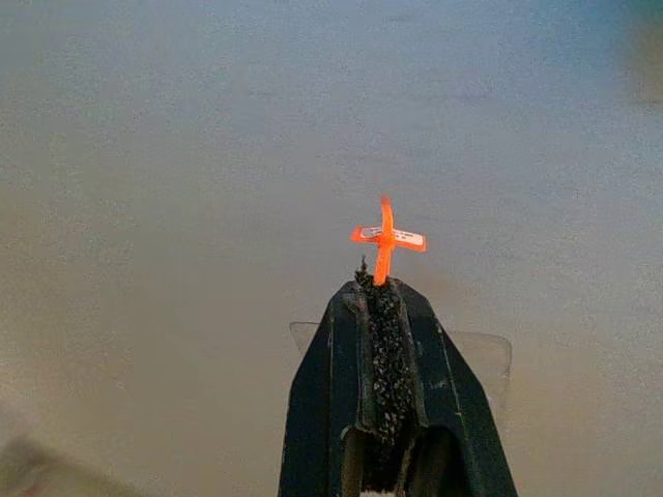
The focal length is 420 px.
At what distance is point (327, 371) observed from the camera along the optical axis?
76mm

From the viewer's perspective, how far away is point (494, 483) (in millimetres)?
60

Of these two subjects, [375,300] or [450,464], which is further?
[375,300]

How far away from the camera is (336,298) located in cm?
9.5

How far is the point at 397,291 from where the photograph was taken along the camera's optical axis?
0.10 m

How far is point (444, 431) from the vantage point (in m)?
0.07

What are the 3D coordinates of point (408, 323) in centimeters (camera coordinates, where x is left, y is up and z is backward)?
(-1.5, -1.6, -8.6)

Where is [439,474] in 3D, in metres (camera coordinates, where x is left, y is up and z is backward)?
(-0.018, -0.038, -0.071)

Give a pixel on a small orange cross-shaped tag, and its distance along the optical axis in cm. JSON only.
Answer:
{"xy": [386, 237], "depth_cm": 11.8}

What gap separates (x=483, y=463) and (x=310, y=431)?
2.7 centimetres

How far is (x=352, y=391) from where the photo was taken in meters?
0.07

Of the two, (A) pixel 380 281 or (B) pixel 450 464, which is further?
(A) pixel 380 281

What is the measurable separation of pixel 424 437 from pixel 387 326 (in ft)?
0.08

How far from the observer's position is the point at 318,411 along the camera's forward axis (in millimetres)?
70

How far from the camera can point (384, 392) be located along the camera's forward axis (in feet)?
0.24
